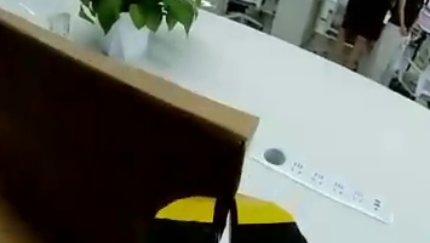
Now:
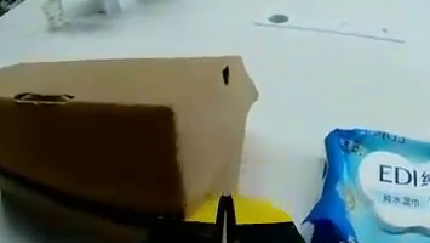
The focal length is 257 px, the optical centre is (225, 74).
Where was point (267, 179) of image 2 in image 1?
out of view
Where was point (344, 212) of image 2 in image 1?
out of view
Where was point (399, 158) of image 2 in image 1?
out of view
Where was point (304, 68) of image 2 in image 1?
hidden
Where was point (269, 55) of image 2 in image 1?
hidden
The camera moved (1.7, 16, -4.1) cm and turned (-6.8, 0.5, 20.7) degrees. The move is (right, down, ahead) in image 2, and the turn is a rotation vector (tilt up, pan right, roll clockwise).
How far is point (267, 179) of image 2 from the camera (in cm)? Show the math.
In image 1: out of view, so can't triangulate
Depth by eye: about 21.7 cm
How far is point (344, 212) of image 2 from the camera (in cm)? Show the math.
In image 1: out of view, so can't triangulate
Depth by eye: about 14.0 cm
